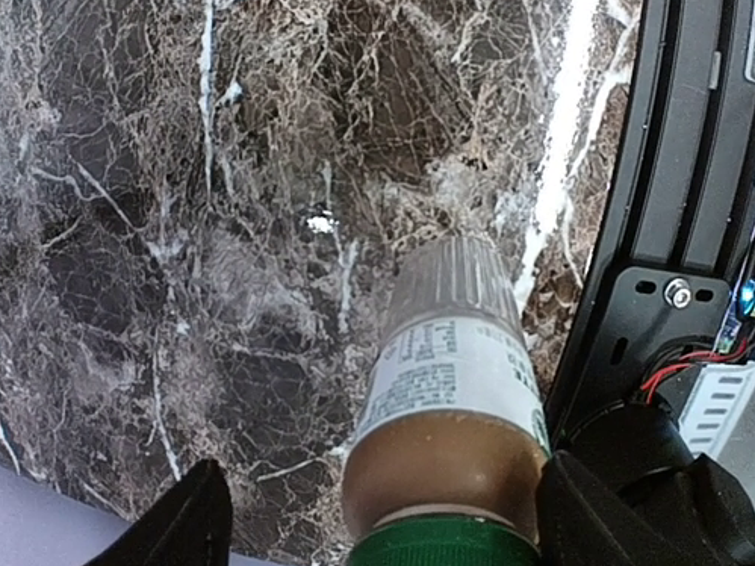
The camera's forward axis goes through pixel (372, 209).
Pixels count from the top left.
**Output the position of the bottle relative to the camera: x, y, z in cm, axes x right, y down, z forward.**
(1.6, 5.2, 10.1)

